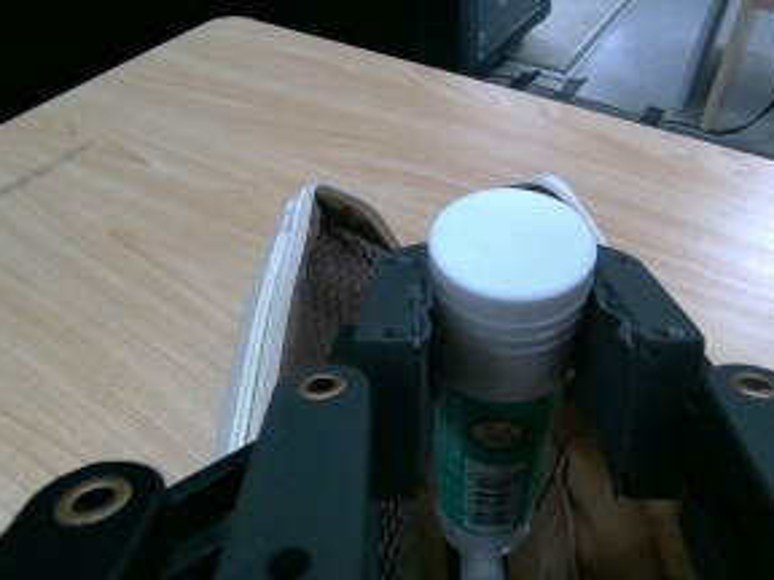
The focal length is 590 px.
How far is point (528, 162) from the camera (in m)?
0.37
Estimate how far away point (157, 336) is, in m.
0.27
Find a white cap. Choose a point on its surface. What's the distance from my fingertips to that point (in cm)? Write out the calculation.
Where the fingertips would meet: pixel (501, 291), depth: about 11.2 cm
White cap: pixel (509, 237), depth: about 9.0 cm
Ahead = object depth - fingertip depth = 9.0 - 11.2 = -2.2 cm
Right of the fingertips: about -0.1 cm
Down from the fingertips: about -1.0 cm
Total distance = sqrt(ahead^2 + right^2 + down^2) = sqrt((-2.2)^2 + (-0.1)^2 + (-1.0)^2) = 2.4 cm
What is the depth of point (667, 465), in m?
0.08
